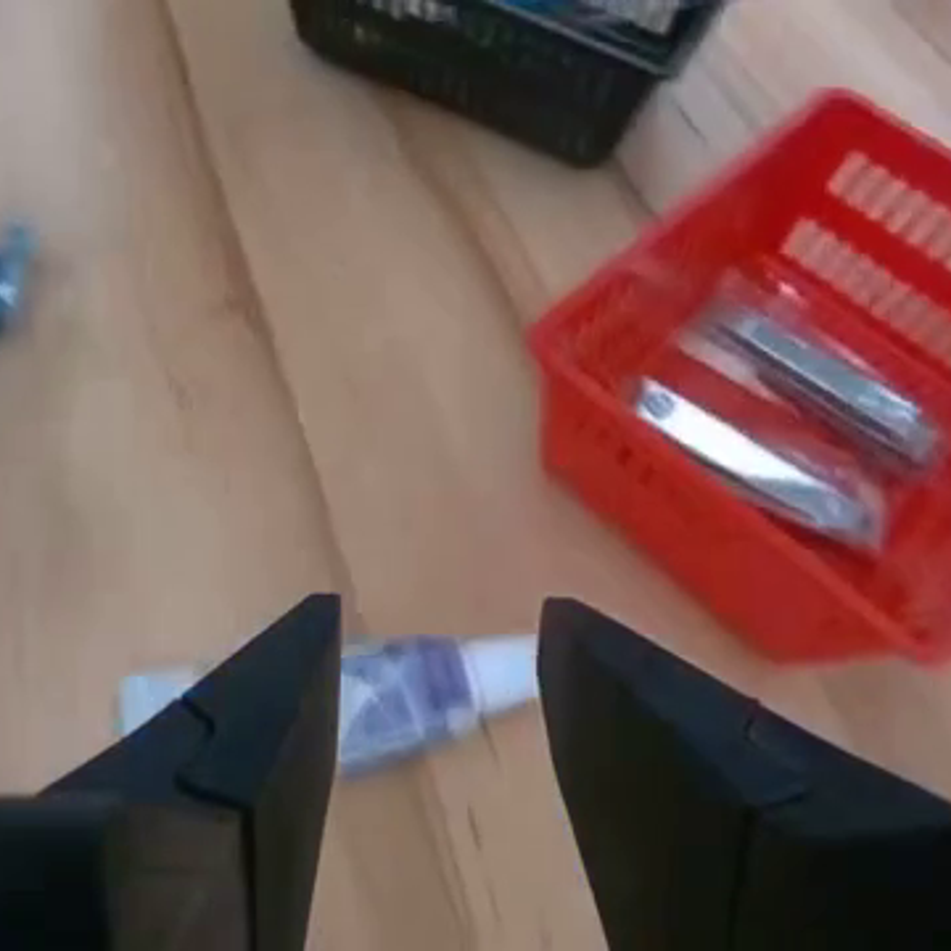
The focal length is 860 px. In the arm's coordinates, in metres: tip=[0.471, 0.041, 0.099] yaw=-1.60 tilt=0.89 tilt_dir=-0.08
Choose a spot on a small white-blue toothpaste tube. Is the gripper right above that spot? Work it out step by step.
Small white-blue toothpaste tube: pixel (363, 701)
Spot straight below the gripper: (392, 785)
Offset right in the picture ≈ -0.007 m
Offset up in the picture ≈ 0.016 m
Picture right, in the arm's axes = (cos(yaw), sin(yaw)) = (cos(-1.60), sin(-1.60)) = (-0.029, -1.000)
Picture up, in the arm's axes = (-sin(yaw), cos(yaw)) = (1.000, -0.029)
Move = offset right × picture right + offset up × picture up = -0.007 × (-0.029, -1.000) + 0.016 × (1.000, -0.029) = (0.016, 0.007) m
New position = tip + move = (0.471, 0.041) + (0.016, 0.007) = (0.487, 0.048) m
Length of the move = √(0.016² + 0.007²) = 0.017 m
Lined up (within 0.02 m)? 0.017 < 0.02, so yes
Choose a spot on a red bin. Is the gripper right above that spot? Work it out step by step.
Red bin: pixel (836, 421)
Spot straight below the gripper: (392, 785)
Offset right in the picture ≈ 0.135 m
Offset up in the picture ≈ 0.106 m
Picture right, in the arm's axes = (cos(yaw), sin(yaw)) = (cos(-1.60), sin(-1.60)) = (-0.029, -1.000)
Picture up, in the arm's axes = (-sin(yaw), cos(yaw)) = (1.000, -0.029)
Move = offset right × picture right + offset up × picture up = 0.135 × (-0.029, -1.000) + 0.106 × (1.000, -0.029) = (0.102, -0.138) m
New position = tip + move = (0.471, 0.041) + (0.102, -0.138) = (0.573, -0.097) m
Length of the move = √(0.102² + (-0.138)²) = 0.172 m
Lined up (within 0.02 m)? 0.172 ≥ 0.02, so no
